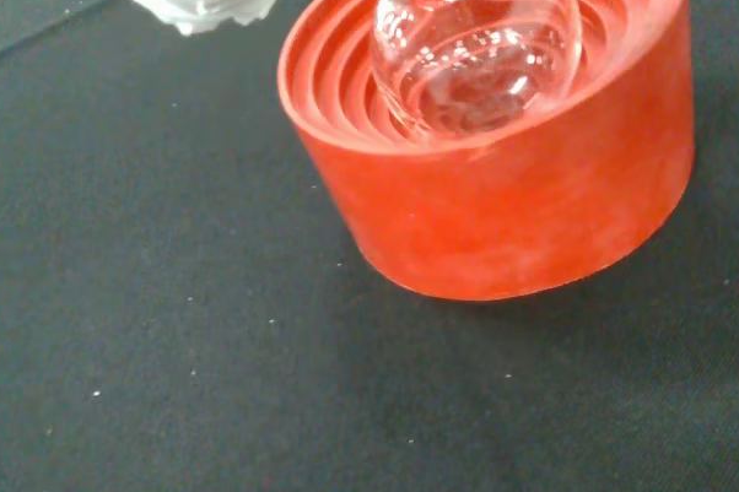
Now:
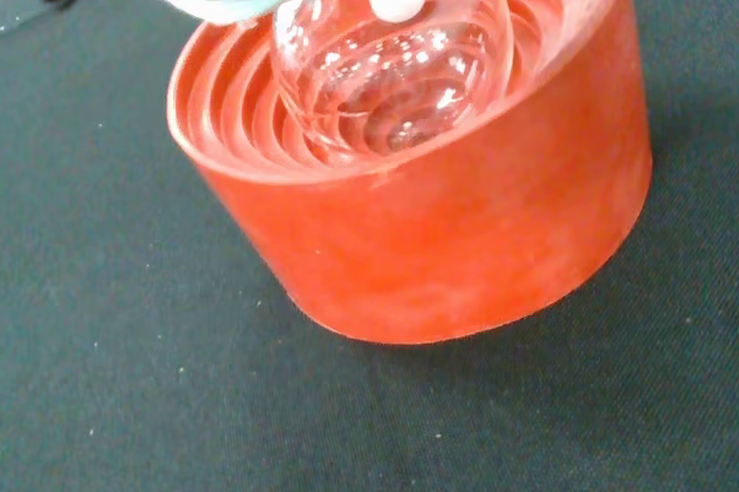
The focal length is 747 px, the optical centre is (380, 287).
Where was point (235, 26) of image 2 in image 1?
[331, 17]
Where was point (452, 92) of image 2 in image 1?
[523, 82]
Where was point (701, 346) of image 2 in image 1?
[738, 303]
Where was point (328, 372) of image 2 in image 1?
[406, 323]
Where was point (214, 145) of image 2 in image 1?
[319, 120]
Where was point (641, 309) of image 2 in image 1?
[685, 273]
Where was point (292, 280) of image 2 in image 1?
[378, 242]
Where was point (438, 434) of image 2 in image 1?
[508, 375]
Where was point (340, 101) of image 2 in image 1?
[424, 85]
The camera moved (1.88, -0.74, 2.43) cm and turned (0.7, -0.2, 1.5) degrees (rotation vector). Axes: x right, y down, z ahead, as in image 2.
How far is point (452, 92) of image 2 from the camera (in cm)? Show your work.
Match in image 1: (523, 82)
Lens distortion: small
With the camera's turn undone = (523, 82) rotated by (-0.7, 0.2, -1.5) degrees = (520, 88)
Parallax in x = 520 - 452 = 68 px
Pixels from centre = 520 - 380 = 140 px
Depth = (focal length * move right - pixels from centre * move ahead) / parallax = (747 * 1.88 - 140 * 2.43) / 68 = (1404.36 - 340.2) / 68 = 1064.16 / 68 = 15.6 cm
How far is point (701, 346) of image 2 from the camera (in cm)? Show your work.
Match in image 1: (738, 303)
Lens distortion: small
With the camera's turn undone = (738, 303) rotated by (-0.7, 0.2, -1.5) degrees = (742, 303)
Parallax in y = 303 - 346 = -43 px
Pixels from centre = 303 - 287 = 16 px
Depth = (focal length * move down - pixels from centre * move ahead) / parallax = (747 * (-0.74) - 16 * 2.43) / (-43) = (-552.78 - 38.88) / (-43) = -591.66 / (-43) = 13.8 cm
